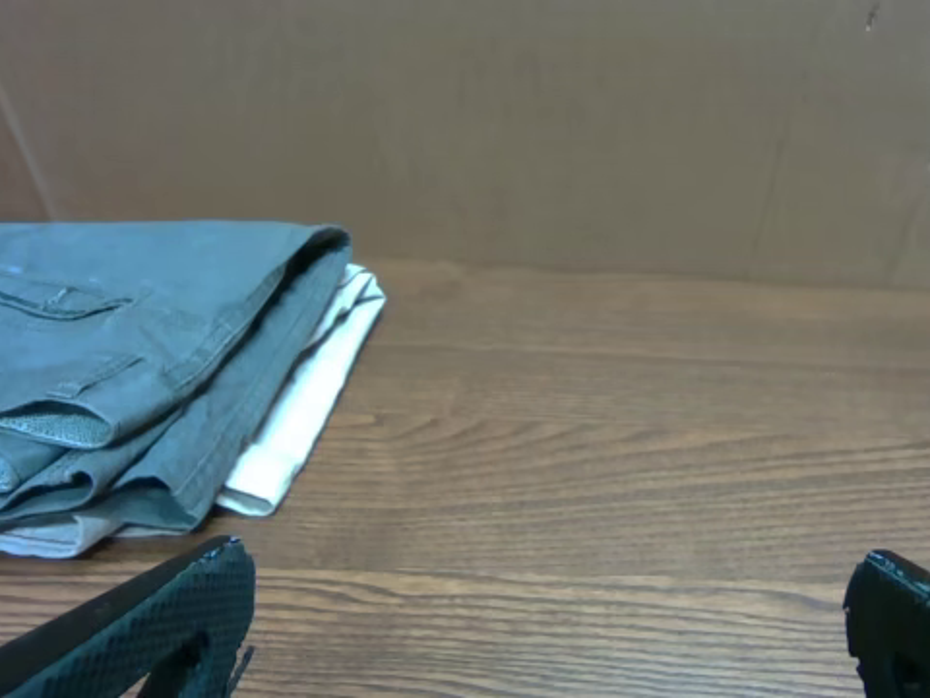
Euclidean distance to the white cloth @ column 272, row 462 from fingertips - 283 mm
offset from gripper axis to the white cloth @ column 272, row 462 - Left 151 mm and down 128 mm
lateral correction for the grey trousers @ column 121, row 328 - Left
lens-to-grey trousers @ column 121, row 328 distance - 330 mm
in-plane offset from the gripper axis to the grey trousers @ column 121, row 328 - Left 231 mm and down 62 mm
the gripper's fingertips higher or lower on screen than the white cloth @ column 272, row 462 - Lower
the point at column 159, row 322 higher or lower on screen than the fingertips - Higher
